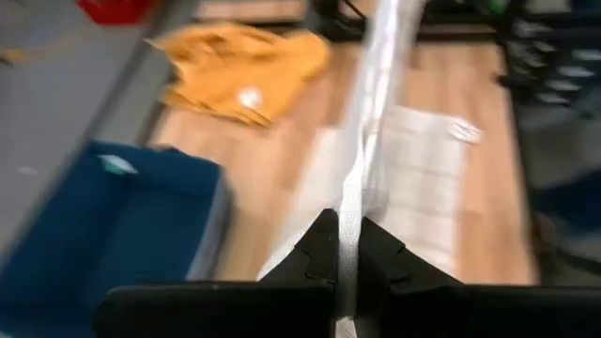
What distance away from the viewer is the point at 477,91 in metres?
0.605

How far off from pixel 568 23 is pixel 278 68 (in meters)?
0.618

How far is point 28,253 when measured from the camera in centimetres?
45.3

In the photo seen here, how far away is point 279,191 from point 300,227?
82 millimetres

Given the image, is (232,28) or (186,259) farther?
(232,28)

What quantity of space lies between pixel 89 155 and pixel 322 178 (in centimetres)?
40.8

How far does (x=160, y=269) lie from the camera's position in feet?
1.687

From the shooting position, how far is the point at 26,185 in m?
1.598

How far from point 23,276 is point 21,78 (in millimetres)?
2326

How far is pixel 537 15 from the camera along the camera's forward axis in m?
0.633

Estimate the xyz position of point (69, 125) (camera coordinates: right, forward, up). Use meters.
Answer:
(-1.371, 1.765, 0.273)

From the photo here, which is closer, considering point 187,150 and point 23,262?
point 23,262

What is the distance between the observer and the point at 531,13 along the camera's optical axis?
636mm

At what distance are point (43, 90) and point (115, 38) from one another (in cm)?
57.8

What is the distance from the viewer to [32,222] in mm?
455

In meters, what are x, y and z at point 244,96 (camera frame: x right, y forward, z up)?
(-0.124, 0.640, 0.159)

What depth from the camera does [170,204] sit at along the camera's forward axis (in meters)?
0.575

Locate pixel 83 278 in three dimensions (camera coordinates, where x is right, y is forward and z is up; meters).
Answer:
(-0.382, 0.521, -0.185)

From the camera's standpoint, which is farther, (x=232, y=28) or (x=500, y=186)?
(x=232, y=28)

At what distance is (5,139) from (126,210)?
74.00 inches

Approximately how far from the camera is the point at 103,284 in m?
0.515
